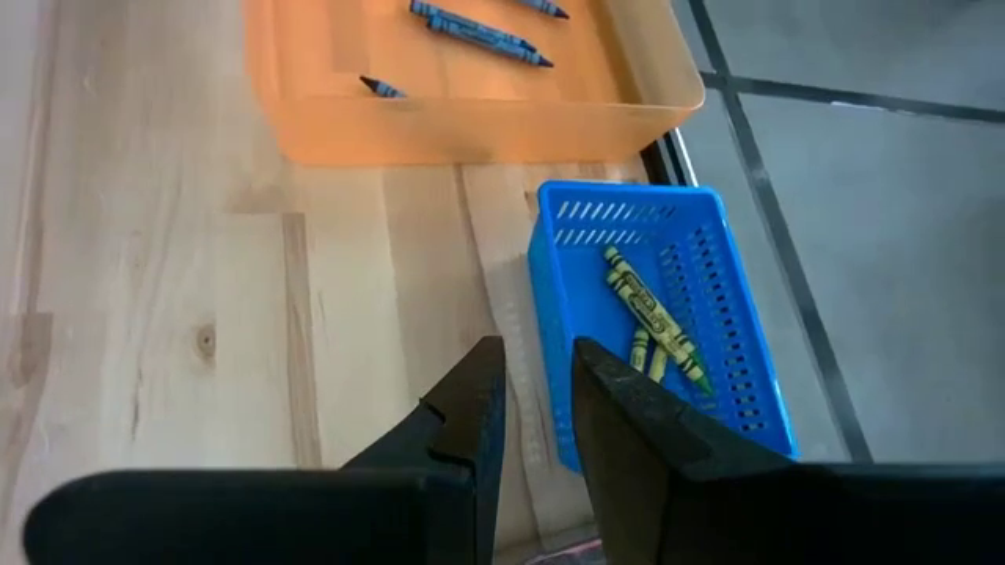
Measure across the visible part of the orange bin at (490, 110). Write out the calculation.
Physical size ~ 26.6 cm
Edges: (253, 83), (701, 83)
Apparent size = 701 - 253 = 448 px
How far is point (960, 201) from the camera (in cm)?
191.4
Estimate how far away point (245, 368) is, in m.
0.24
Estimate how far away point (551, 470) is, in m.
0.27
